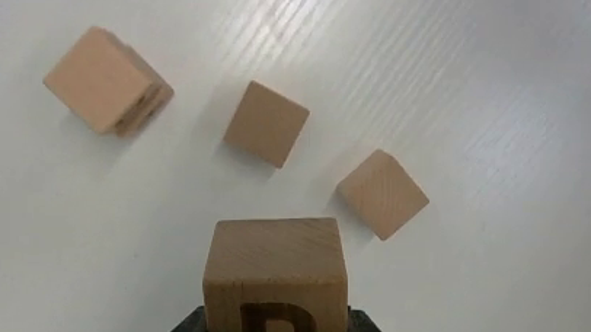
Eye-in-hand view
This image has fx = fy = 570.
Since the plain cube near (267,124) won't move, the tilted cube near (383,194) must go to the left in the image to meet it.
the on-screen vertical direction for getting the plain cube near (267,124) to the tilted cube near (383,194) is down
